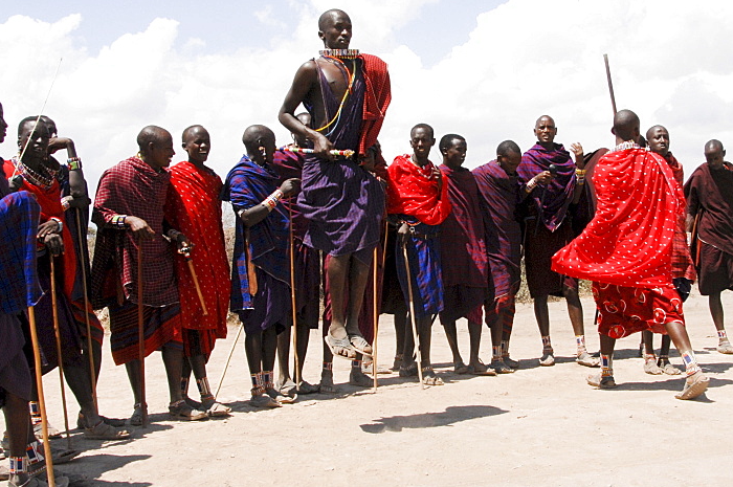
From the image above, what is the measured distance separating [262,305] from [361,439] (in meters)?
1.98

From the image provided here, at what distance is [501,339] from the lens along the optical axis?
8.49 m

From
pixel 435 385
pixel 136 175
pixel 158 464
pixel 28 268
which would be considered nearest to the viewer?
pixel 28 268

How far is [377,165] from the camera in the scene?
636cm

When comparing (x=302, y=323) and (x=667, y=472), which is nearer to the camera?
(x=667, y=472)

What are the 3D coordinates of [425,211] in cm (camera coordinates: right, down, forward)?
(55, -30, 806)

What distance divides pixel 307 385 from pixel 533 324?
20.8 ft

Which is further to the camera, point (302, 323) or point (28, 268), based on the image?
point (302, 323)

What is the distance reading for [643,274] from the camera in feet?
22.9

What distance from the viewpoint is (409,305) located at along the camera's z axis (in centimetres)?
773

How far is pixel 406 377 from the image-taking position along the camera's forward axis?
8.35 metres

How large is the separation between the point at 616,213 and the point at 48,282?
4.51 m

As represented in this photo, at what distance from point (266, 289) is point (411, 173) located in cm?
185

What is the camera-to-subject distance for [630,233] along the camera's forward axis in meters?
7.14

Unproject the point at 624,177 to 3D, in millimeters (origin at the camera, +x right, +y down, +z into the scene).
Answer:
(2113, -539, 7231)

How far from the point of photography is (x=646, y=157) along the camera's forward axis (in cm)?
725

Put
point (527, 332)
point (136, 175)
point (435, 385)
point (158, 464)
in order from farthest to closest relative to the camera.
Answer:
point (527, 332) → point (435, 385) → point (136, 175) → point (158, 464)

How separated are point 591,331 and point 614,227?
5457mm

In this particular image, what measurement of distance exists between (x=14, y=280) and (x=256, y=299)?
304 cm

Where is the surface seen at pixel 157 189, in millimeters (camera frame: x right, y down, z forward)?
(-1609, -421, 6510)

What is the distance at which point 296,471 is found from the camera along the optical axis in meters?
4.79

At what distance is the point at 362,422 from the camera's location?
6.10m
